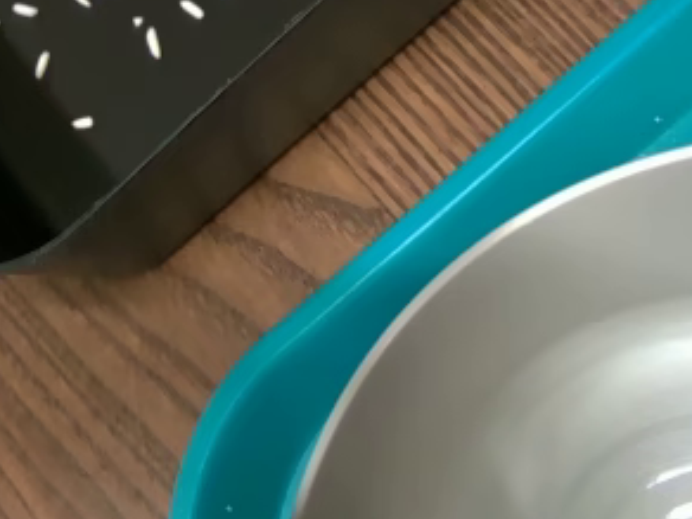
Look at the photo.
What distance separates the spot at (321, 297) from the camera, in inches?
5.2 inches.

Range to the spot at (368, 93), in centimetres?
15.9 centimetres.

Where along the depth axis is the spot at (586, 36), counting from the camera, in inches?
6.0 inches.

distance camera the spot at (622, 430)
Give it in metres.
0.121 metres.

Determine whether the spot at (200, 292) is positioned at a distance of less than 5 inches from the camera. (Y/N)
N.

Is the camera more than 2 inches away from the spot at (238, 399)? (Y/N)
Y.

